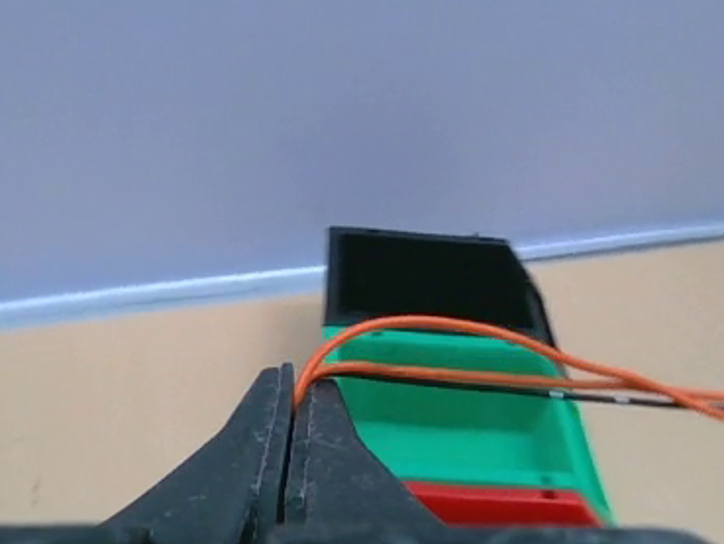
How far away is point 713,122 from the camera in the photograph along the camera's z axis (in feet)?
2.419

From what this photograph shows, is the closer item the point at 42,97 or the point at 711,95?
the point at 42,97

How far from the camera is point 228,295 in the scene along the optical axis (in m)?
0.646

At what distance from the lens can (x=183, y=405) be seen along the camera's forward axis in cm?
53.1

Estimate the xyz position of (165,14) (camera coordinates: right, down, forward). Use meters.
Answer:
(-0.132, -0.172, 0.515)

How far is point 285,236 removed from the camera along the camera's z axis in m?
0.657

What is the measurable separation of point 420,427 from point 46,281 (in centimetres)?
32.0

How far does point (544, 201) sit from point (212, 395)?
36.8cm

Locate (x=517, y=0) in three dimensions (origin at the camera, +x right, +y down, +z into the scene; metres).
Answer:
(0.117, -0.205, 0.596)

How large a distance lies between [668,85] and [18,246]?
0.564 m

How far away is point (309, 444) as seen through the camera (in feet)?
0.339

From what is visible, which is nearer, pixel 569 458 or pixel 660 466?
pixel 569 458

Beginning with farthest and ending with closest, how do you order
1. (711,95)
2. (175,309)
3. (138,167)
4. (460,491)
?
1. (711,95)
2. (175,309)
3. (138,167)
4. (460,491)

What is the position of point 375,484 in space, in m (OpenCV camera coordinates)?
(0.002, 0.025, 0.090)

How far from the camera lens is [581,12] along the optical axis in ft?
2.033

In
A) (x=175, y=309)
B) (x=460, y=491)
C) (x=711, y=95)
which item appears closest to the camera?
(x=460, y=491)

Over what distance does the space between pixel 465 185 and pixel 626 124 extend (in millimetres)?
157

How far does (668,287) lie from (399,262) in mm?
277

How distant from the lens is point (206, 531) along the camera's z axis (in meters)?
0.074

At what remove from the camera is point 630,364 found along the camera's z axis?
62.0 centimetres

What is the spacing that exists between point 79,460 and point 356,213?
1.010ft

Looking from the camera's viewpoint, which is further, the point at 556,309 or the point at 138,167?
the point at 556,309

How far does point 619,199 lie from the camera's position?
29.83 inches
